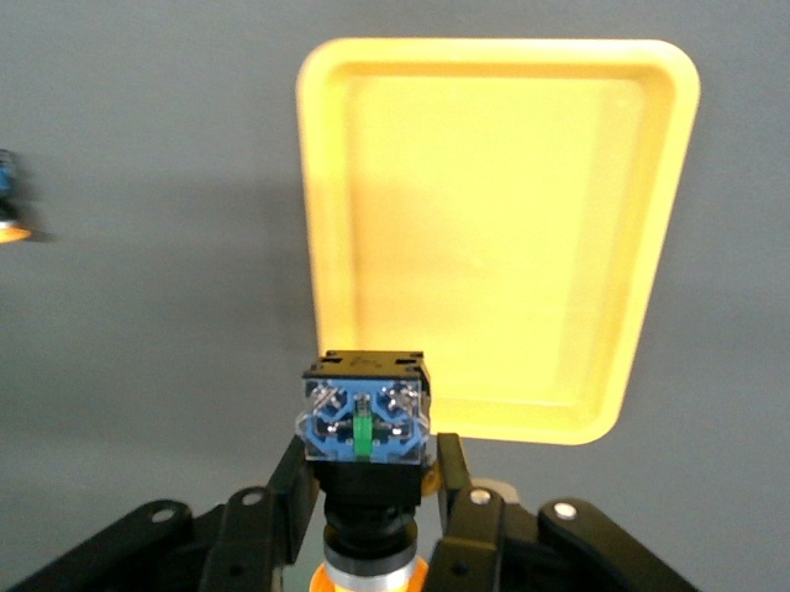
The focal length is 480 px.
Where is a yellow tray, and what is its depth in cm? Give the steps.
Pixel: (491, 178)
Endpoints: (494, 438), (498, 40)
Apparent span = sqrt((498 - 494)^2 + (438 - 40)^2) = 398 px
Real span: about 33.4 cm
Distance = focal length * real span / apparent span = 480 * 33.4 / 398 = 40.3 cm
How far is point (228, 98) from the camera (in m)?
0.368
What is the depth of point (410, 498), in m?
0.134
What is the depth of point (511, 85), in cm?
33.9
